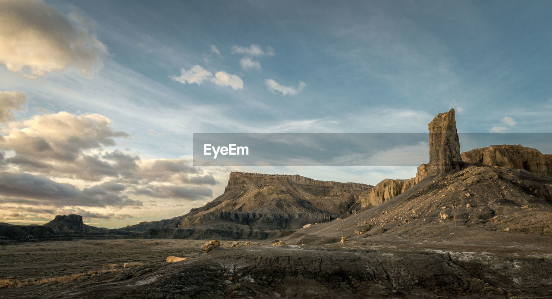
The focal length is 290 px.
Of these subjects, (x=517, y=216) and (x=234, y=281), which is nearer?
(x=234, y=281)

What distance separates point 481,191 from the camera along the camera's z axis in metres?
43.9

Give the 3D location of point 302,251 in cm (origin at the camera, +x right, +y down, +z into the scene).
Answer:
(194, 733, 2119)

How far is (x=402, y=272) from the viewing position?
18.3 m

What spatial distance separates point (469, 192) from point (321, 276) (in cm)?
3744

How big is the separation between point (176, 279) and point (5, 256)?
59.6m

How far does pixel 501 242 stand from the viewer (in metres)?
24.5

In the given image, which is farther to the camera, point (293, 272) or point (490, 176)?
point (490, 176)

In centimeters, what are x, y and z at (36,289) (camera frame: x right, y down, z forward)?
(-1564, 918, 1928)

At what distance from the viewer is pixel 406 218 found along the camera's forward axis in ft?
143

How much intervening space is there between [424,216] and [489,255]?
2340 centimetres

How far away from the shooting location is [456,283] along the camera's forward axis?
1719 centimetres

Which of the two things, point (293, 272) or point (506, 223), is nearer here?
point (293, 272)

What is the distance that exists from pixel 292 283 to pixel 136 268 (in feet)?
37.3

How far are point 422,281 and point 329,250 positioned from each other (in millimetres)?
6380

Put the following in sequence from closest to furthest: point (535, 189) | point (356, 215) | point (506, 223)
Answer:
1. point (506, 223)
2. point (535, 189)
3. point (356, 215)

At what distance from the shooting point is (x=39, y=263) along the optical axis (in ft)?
137

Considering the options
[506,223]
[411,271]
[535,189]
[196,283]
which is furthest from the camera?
[535,189]

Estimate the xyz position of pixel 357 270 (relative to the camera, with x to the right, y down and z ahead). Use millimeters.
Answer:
(5054, 7508, 18234)

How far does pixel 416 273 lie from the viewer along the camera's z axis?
18.1 metres

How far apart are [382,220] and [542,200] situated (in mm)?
21098

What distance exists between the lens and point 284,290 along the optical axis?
1612 centimetres

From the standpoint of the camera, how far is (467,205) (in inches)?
1582
